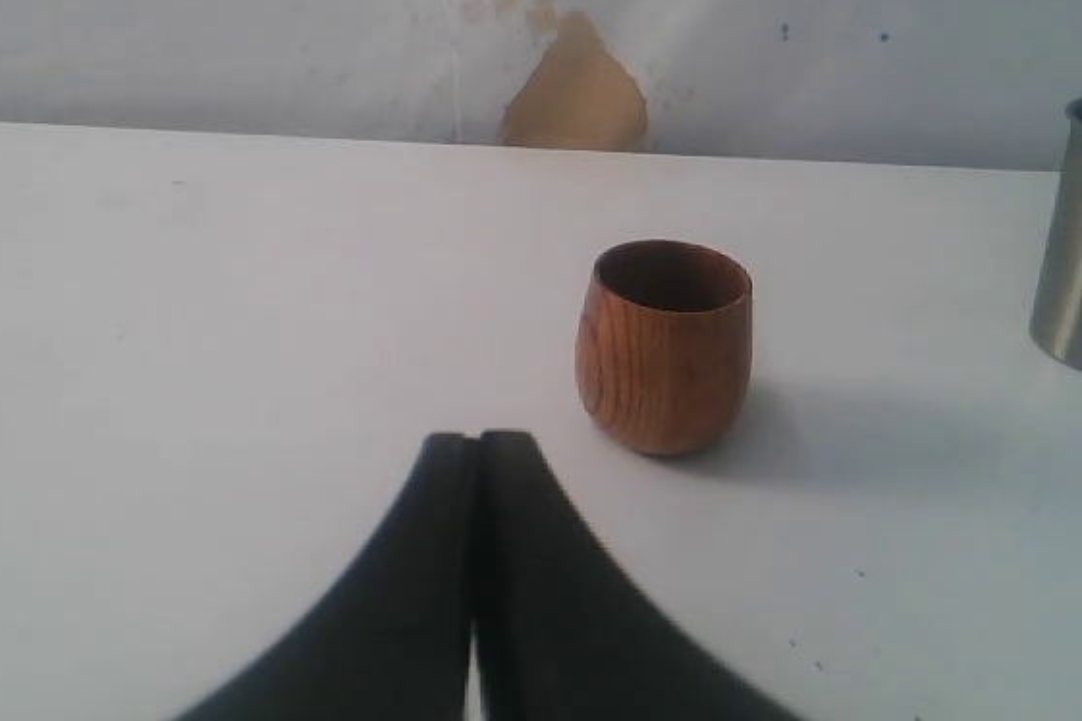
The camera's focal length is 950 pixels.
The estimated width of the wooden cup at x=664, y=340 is 0.072 m.
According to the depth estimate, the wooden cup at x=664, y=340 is 0.381 m from the camera.
